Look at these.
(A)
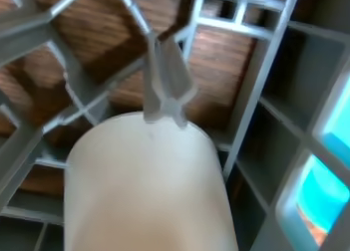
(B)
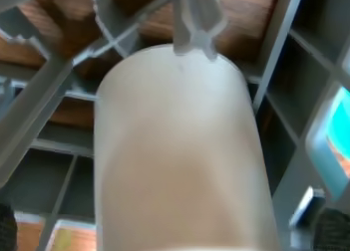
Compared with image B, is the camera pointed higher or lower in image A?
Higher.
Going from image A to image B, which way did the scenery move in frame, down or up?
Up.
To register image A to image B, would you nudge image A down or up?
Up.
